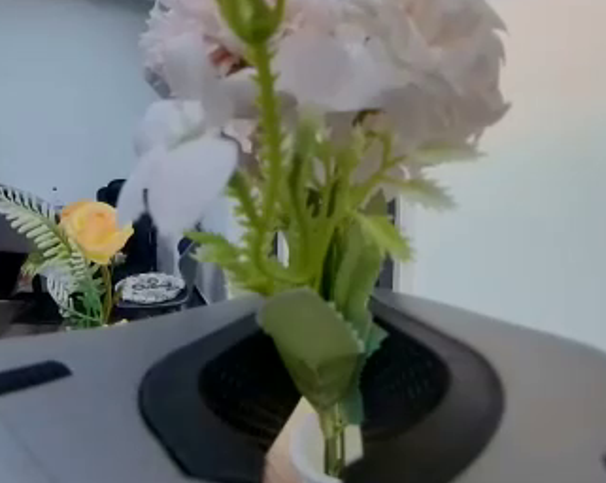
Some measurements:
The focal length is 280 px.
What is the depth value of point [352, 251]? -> 3.8 inches
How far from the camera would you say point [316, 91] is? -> 2.8 inches
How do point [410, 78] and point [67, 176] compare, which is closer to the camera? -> point [410, 78]
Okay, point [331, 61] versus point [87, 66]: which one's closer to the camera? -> point [331, 61]
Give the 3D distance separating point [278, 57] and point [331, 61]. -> 0.6 inches
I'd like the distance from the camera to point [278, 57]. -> 2.7 inches
